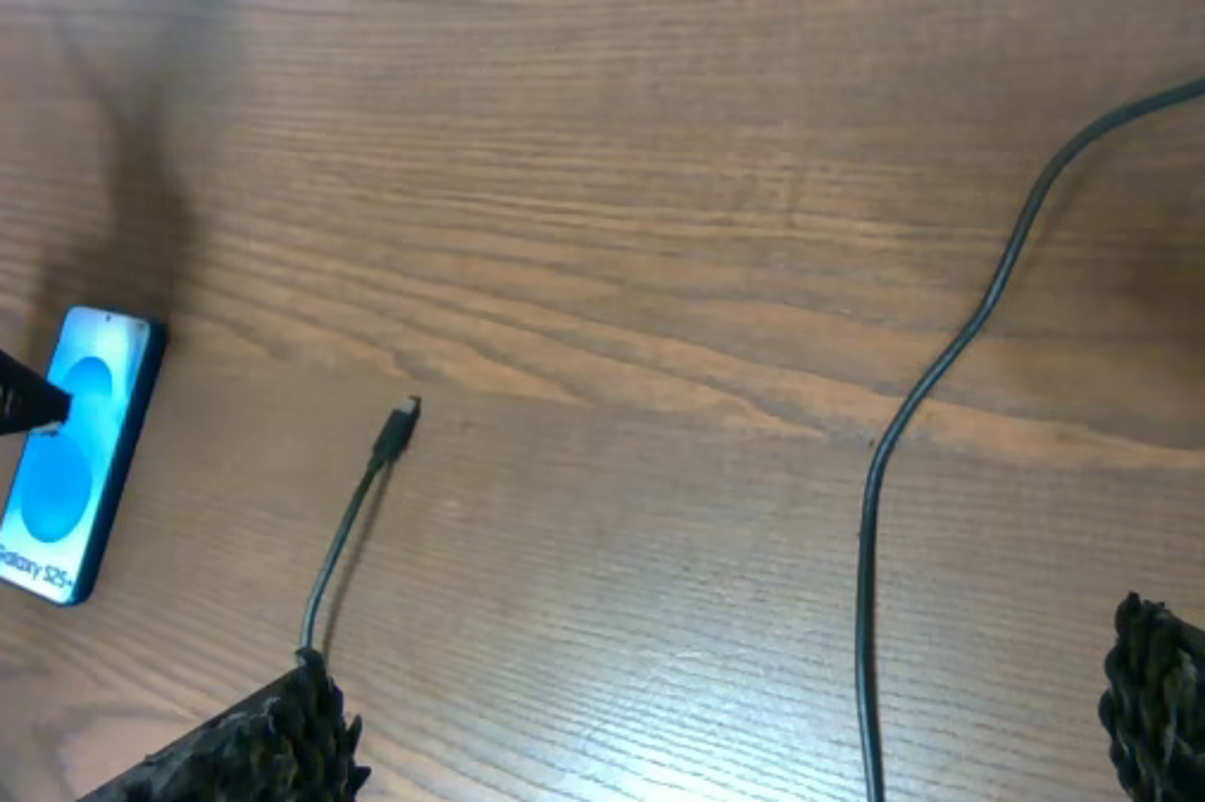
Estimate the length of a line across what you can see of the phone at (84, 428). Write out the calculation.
Actual size ≈ 15.3 cm
Opposite edges: (36, 592), (119, 314)
Size in pixels = sqrt((119 - 36)^2 + (592 - 314)^2) = 290 px
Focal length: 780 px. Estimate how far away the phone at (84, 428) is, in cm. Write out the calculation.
Distance = focal length * actual size / size in pixels = 780 * 15.3 / 290 = 41.2 cm
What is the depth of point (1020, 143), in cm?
29.3
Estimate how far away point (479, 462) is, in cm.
34.3
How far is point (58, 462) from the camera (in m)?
0.41
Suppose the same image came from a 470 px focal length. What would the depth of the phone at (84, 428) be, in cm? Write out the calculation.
Distance = focal length * actual size / size in pixels = 470 * 15.3 / 290 = 24.8 cm
